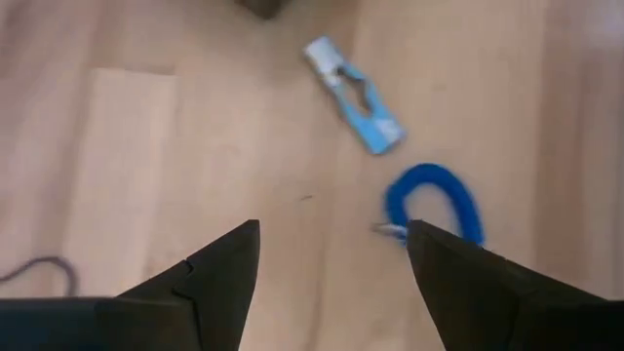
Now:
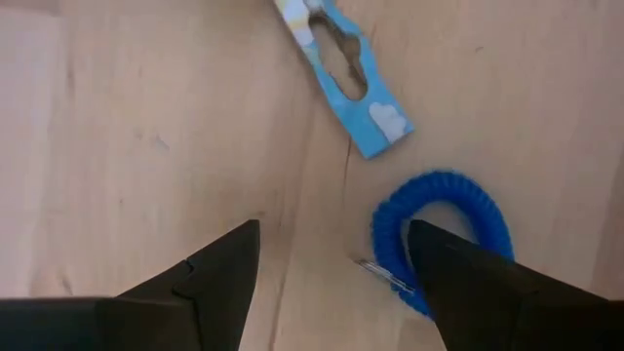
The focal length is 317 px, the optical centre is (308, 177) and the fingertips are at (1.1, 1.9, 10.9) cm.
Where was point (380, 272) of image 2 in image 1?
[391, 231]
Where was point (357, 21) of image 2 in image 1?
[362, 71]
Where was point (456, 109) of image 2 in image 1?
[432, 121]
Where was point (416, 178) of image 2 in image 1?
[411, 169]
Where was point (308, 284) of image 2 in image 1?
[341, 246]
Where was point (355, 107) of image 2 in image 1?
[366, 123]
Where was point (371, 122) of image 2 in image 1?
[378, 131]
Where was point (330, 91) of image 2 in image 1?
[349, 113]
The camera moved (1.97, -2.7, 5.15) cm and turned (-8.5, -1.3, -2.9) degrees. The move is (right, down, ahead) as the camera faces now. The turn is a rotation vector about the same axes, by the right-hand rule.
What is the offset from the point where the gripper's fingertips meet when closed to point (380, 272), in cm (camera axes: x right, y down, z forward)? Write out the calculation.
In image 1: (391, 231)
Lens distortion: small
With the camera's turn undone = (391, 231) rotated by (8.5, 1.3, 2.9) degrees = (396, 188)
Parallax in y = 188 - 272 = -84 px
Pixels from centre = 188 - 177 = 11 px
Depth = (focal length × move down - pixels from centre × move ahead) / parallax = (317 × (-2.7) - 11 × 5.15) / (-84) = (-855.9 - 56.65) / (-84) = -912.55 / (-84) = 10.9 cm
Right of the camera = (x - centre x) × depth / focal length = (380 - 308) × 10.9 / 317 = 2.5 cm
Down from the camera = (y - centre y) × depth / focal length = (272 - 177) × 10.9 / 317 = 3.3 cm
Offset = (right, down, depth) - fingertips = (2.5, 3.3, 10.9) - (1.1, 1.9, 10.9) = (1.4, 1.4, 0.0) cm
Between the fingers? maybe
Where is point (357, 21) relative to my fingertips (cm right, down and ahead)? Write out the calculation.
In image 1: (362, 71)
Lens distortion: small
With the camera's turn undone = (362, 71) rotated by (8.5, 1.3, 2.9) degrees = (380, 18)
Parallax in x = 380 - 357 = 23 px
Pixels from centre = 380 - 308 = 72 px
Depth = (focal length × move right - pixels from centre × move ahead) / parallax = (317 × 1.97 - 72 × 5.15) / 23 = (624.49 - 370.8) / 23 = 253.69 / 23 = 11.0 cm
Right of the camera = (x - centre x) × depth / focal length = (357 - 308) × 11.0 / 317 = 1.7 cm
Down from the camera = (y - centre y) × depth / focal length = (21 - 177) × 11.0 / 317 = -5.4 cm
Offset = (right, down, depth) - fingertips = (1.7, -5.4, 11.0) - (1.1, 1.9, 10.9) = (0.6, -7.3, 0.1) cm
Between the fingers? no
